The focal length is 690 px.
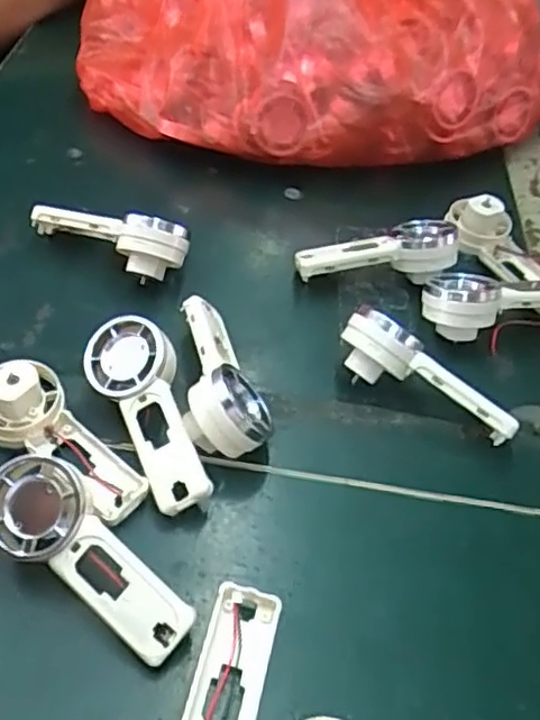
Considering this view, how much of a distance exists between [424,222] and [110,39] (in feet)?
0.924

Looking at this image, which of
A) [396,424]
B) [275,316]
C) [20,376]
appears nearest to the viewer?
[20,376]

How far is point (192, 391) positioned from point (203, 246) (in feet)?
0.459

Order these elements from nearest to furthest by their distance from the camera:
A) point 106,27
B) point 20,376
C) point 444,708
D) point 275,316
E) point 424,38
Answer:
point 444,708
point 20,376
point 275,316
point 424,38
point 106,27

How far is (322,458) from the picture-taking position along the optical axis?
13.09 inches

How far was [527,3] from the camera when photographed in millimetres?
486

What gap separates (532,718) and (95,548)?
0.566ft

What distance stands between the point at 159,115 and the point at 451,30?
0.211 meters

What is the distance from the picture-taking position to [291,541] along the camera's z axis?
0.995ft

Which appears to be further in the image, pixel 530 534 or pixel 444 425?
pixel 444 425

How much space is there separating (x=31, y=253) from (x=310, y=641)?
10.28 inches

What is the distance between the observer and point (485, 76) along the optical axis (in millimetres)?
456

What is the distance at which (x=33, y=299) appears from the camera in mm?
375

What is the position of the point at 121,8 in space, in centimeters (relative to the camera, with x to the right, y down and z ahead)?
(-11.7, -27.7, 52.4)

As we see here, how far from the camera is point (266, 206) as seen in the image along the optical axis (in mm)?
458

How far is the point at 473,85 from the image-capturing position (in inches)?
17.78

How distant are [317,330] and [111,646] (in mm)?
194

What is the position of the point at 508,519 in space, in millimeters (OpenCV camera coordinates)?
(106, 71, 322)

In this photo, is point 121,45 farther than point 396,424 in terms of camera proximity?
Yes

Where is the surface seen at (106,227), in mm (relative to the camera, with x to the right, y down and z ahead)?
(-92, -74, 380)

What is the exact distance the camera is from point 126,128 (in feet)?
1.573

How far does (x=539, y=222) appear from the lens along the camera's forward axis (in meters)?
0.466
